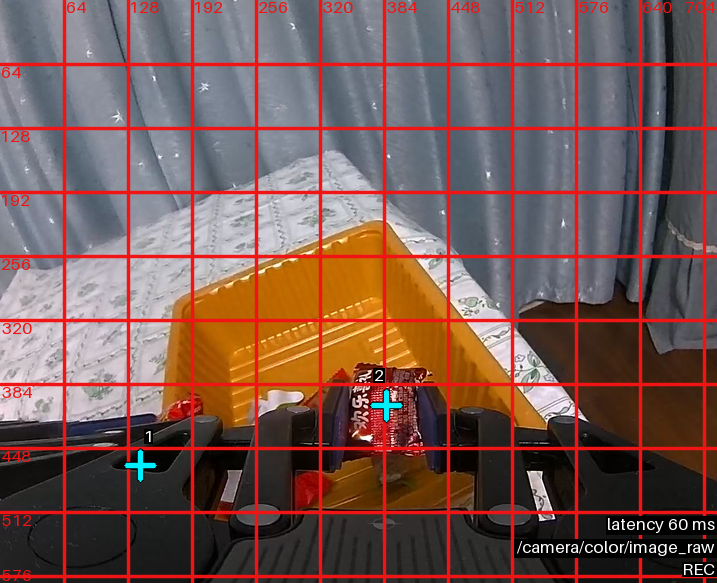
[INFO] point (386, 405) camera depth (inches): 5.3
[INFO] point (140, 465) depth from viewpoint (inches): 2.8
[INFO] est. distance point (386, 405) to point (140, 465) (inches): 3.2
